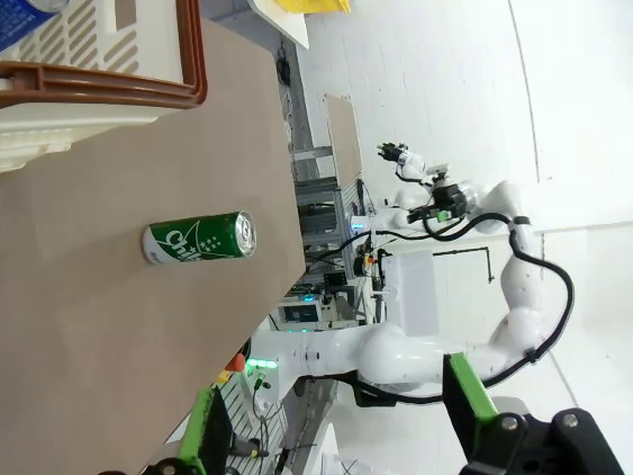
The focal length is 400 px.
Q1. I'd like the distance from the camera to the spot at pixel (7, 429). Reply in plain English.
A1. The spot at pixel (7, 429) sits 241 mm from the camera.

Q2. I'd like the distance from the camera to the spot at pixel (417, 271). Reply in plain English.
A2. The spot at pixel (417, 271) sits 2686 mm from the camera.

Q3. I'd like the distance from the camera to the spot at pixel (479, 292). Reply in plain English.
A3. The spot at pixel (479, 292) sits 4208 mm from the camera.

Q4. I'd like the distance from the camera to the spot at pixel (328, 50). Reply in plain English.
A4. The spot at pixel (328, 50) sits 4554 mm from the camera.

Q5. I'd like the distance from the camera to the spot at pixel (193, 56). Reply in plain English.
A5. The spot at pixel (193, 56) sits 226 mm from the camera.

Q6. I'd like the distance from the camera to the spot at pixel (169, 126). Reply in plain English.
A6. The spot at pixel (169, 126) sits 525 mm from the camera.

